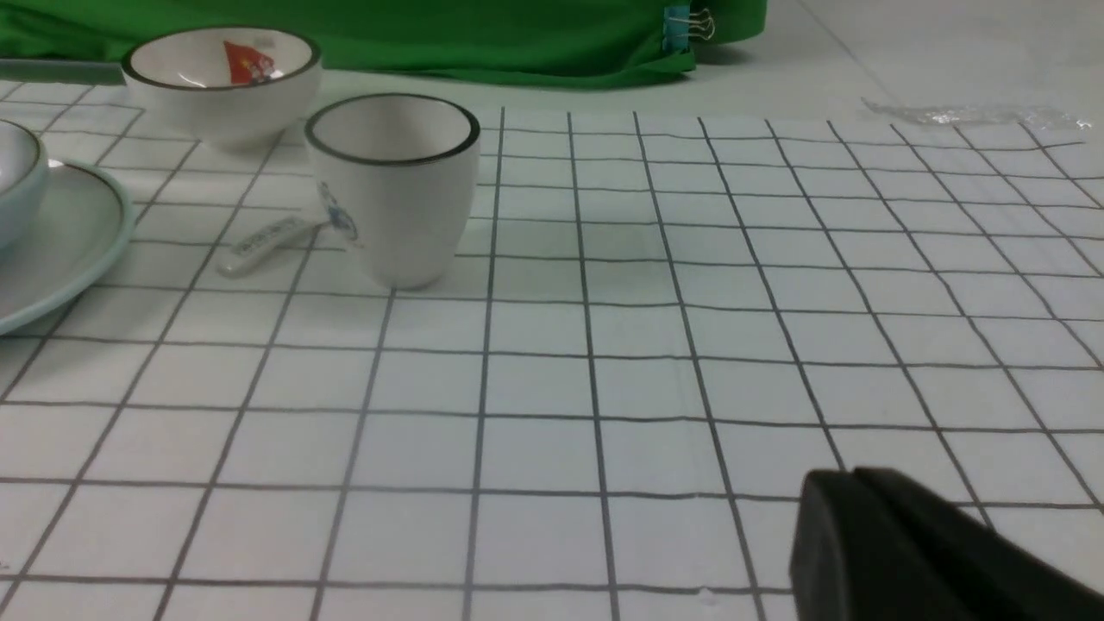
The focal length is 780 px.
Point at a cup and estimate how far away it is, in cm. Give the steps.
Location: (392, 141)
Endpoints: (386, 286), (393, 93)
Size in pixels = sqrt((393 - 386)^2 + (286 - 93)^2) = 193 px
Real size ≈ 9.7 cm
Distance = focal length * real size / size in pixels = 780 * 9.7 / 193 = 39.2 cm
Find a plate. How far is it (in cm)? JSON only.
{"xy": [71, 244], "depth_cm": 39.0}
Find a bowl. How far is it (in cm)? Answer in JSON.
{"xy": [262, 63], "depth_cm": 52.3}
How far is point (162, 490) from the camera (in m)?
0.29
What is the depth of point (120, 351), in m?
0.34
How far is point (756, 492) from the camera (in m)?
0.31
